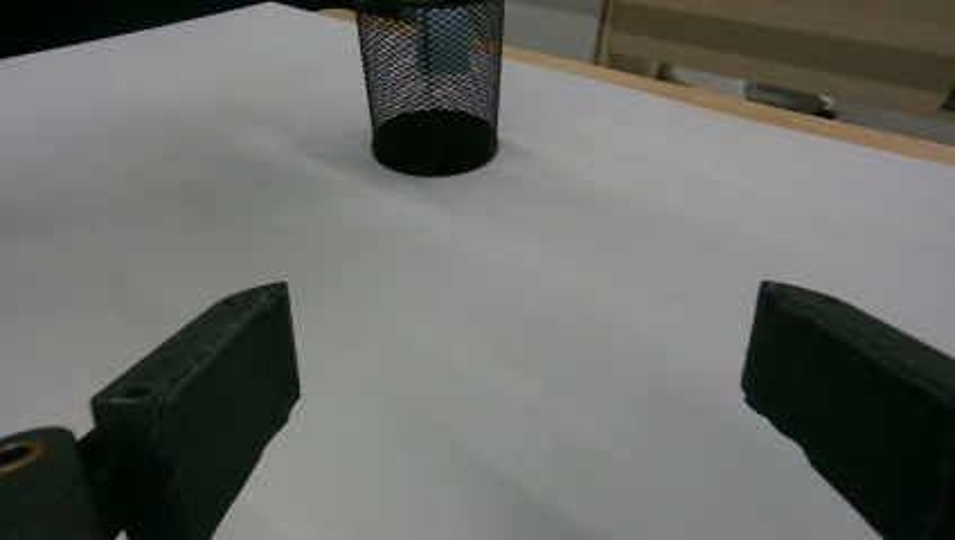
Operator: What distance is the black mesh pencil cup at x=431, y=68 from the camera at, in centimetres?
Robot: 25.4 cm
